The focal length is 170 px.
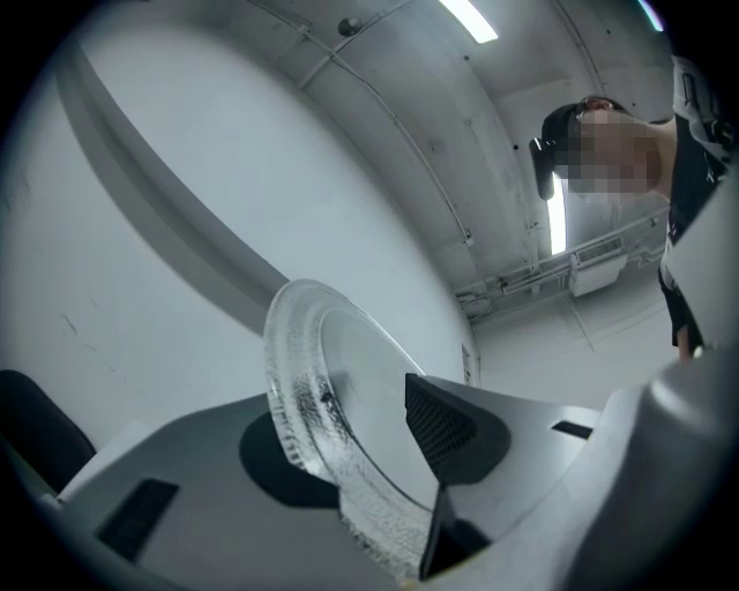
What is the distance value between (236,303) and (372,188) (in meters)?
1.305

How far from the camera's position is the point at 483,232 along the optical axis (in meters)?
1.914

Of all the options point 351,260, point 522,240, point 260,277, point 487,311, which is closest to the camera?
point 260,277

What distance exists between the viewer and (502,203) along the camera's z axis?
5.287ft

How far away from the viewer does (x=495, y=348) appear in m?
2.381

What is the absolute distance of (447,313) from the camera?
1.841 metres

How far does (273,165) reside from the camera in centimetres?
59.5

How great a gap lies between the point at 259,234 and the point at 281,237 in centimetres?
7.9

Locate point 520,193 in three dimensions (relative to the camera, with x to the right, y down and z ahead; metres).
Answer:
(1.699, -1.143, 1.465)

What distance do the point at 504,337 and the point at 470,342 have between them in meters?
0.677

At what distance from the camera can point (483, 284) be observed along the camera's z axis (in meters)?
2.240

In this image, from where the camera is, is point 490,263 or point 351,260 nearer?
point 351,260

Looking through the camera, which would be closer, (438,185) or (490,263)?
(438,185)

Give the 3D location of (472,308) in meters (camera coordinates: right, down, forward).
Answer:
(1.654, 0.255, 2.601)

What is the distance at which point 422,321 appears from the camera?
1230mm

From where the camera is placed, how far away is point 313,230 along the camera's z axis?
68.4cm

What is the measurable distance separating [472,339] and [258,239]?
2.976 meters
